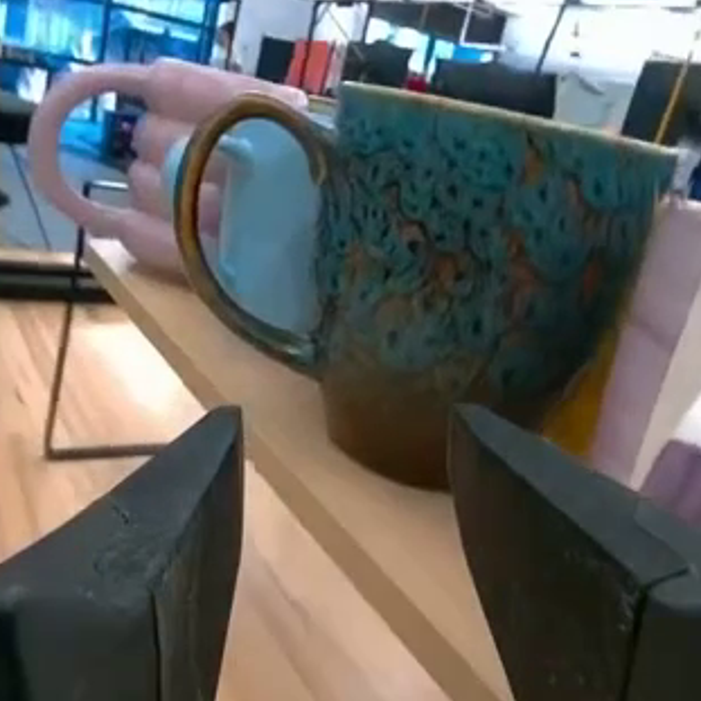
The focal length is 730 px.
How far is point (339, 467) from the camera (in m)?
0.228
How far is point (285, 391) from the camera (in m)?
0.277
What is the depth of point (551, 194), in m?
0.190
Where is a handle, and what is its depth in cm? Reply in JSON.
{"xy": [287, 345], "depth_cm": 24.3}
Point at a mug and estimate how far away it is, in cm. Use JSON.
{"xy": [487, 203], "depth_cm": 19.4}
